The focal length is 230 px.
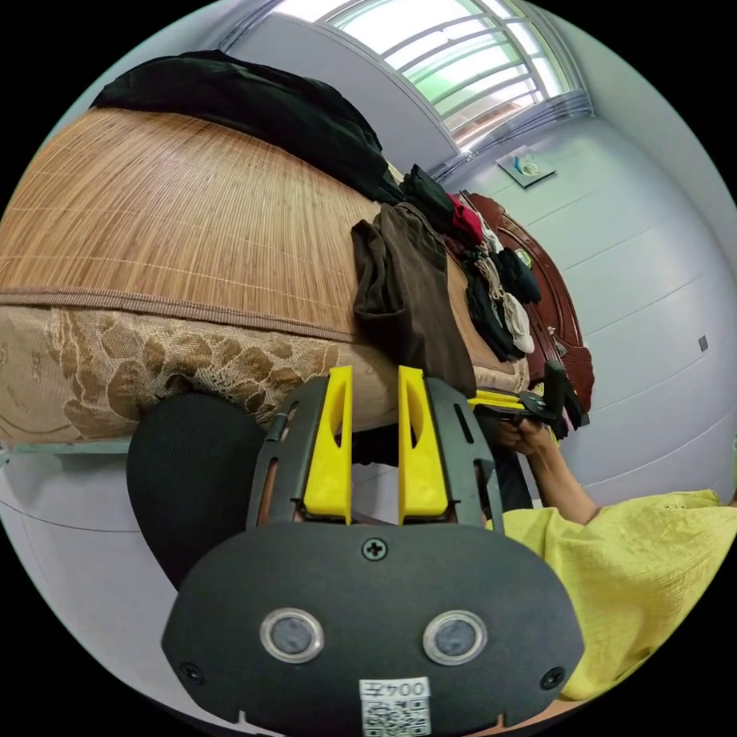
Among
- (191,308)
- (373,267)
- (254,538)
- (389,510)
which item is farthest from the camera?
(389,510)

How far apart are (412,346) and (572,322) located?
86.38 inches

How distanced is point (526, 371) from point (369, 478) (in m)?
1.484

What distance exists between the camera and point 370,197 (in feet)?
2.304

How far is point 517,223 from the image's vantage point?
1931mm

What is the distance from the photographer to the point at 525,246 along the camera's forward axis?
1.870 meters

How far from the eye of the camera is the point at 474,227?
4.469 ft

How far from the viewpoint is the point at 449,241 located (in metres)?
1.495

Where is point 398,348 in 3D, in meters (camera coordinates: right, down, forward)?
(0.059, -0.039, 0.431)

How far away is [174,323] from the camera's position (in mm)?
166

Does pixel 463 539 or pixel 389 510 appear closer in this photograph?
pixel 463 539

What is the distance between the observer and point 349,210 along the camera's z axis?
530mm

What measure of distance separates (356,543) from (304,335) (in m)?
0.263

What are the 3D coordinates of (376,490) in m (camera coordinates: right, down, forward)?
(0.043, 0.672, 1.132)

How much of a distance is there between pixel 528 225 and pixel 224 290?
306.8cm

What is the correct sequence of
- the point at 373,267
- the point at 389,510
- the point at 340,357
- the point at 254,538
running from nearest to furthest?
the point at 254,538
the point at 340,357
the point at 373,267
the point at 389,510

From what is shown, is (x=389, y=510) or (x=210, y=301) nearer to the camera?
(x=210, y=301)

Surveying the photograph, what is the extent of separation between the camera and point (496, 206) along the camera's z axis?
6.823 ft

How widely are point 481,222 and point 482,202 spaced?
1.222 m

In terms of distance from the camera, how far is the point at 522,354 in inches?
57.78

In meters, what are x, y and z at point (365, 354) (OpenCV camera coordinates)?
(-0.005, -0.022, 0.367)

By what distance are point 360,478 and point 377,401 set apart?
850 mm

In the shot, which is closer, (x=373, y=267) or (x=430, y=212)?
(x=373, y=267)
